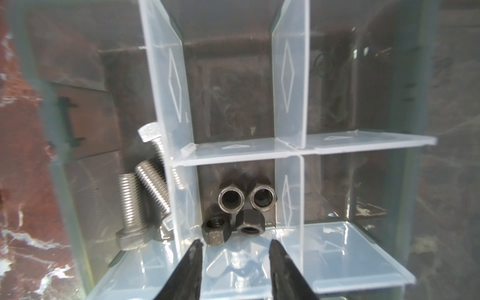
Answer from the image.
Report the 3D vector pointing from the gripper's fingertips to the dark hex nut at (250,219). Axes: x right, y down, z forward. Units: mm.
(11, -2, 32)
